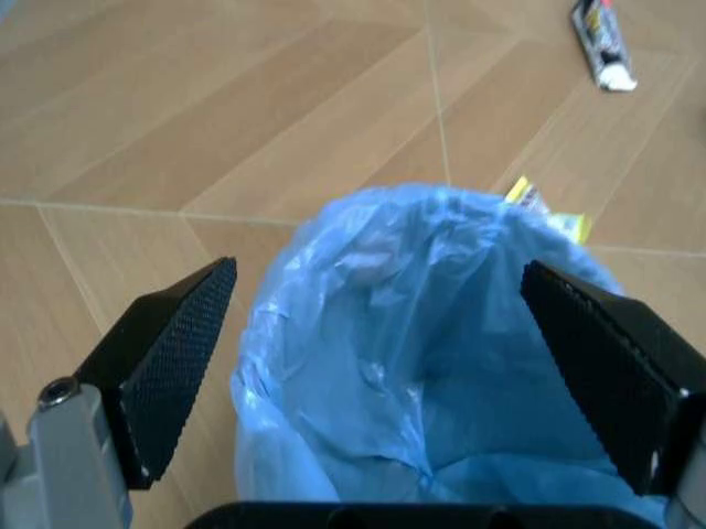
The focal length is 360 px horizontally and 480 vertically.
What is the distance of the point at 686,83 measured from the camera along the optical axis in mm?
734

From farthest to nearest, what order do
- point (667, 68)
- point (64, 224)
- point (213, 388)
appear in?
point (667, 68) → point (64, 224) → point (213, 388)

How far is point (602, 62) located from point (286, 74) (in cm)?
62.2

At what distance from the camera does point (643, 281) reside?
0.531 meters

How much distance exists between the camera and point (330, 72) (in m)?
0.661

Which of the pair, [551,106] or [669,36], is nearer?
[551,106]

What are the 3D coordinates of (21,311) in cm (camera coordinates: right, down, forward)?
(-40.4, 4.1, 44.4)

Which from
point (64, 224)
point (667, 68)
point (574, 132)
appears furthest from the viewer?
point (667, 68)

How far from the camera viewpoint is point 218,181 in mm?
544

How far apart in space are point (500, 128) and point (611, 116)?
0.237 m

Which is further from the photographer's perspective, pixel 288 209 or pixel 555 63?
pixel 555 63

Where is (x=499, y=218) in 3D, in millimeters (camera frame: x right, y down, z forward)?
(105, -25, 248)

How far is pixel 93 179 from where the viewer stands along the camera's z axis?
0.528m

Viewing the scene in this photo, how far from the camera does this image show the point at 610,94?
2.301 feet

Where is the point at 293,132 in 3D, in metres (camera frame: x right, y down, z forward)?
(-0.089, -0.168, 0.594)

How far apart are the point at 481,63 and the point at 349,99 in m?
0.286

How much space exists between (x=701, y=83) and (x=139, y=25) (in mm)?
1132

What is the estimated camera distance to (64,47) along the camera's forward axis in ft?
2.089

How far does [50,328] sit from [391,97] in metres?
0.567

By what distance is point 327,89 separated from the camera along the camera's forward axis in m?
0.642

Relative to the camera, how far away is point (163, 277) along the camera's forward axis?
47.5 centimetres

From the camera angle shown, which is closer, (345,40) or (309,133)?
(309,133)

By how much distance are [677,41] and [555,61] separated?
0.321m
